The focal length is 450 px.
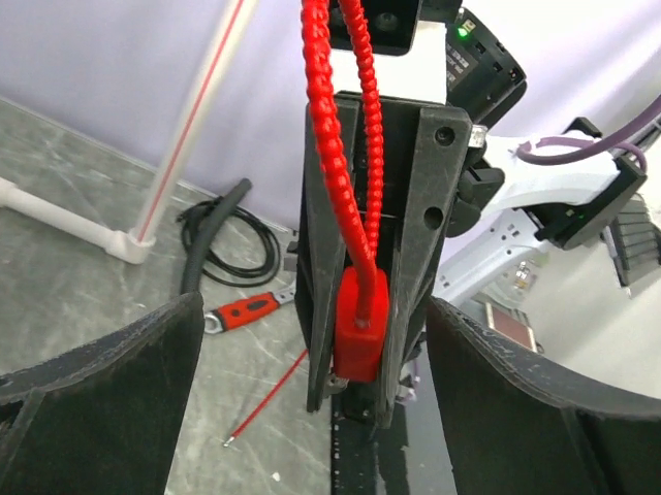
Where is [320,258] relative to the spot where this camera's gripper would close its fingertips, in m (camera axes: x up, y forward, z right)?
(0.014, 0.026, 0.002)

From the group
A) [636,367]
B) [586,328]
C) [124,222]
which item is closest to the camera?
[124,222]

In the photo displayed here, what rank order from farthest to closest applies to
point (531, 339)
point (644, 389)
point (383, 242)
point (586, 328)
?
point (644, 389)
point (586, 328)
point (531, 339)
point (383, 242)

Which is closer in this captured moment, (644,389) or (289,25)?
(289,25)

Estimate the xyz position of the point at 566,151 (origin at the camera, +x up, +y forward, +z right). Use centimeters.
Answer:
(9.1, 41.8, 22.3)

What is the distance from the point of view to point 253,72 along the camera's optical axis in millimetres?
687

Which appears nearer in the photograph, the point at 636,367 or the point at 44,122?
the point at 44,122

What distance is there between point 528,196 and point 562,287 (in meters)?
1.083

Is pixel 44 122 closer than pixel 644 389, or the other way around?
pixel 44 122

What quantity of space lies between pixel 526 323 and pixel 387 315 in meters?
1.078

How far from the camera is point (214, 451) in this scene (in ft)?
1.617

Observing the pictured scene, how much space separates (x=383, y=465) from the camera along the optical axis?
1.959 feet

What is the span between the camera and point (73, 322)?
502mm

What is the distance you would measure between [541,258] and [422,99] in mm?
1005

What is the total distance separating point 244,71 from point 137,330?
2.141 feet

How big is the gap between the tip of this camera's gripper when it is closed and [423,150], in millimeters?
77

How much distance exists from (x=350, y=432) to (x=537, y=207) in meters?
0.379

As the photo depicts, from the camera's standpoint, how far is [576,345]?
5.260ft

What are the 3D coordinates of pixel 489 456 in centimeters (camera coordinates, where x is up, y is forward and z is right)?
(-4.1, 8.7, 3.1)

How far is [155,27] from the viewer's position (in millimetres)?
642

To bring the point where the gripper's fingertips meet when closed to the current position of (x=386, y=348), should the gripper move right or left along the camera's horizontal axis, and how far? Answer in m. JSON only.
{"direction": "right", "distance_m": 0.026}

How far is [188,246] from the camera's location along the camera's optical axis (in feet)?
2.178

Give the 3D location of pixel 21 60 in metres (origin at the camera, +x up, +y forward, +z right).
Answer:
(0.284, 0.672, -0.469)

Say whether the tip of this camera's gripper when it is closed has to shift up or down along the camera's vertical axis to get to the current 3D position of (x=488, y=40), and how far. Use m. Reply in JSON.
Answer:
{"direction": "up", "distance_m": 0.131}

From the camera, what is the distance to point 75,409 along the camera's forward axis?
0.074 meters

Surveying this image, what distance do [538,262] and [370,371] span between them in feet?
3.404

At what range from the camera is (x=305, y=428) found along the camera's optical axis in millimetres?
574
